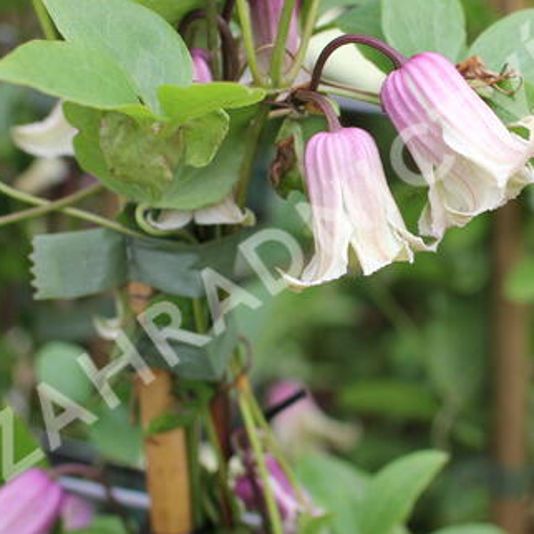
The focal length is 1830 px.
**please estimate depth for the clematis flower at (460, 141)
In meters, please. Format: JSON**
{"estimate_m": 0.302}

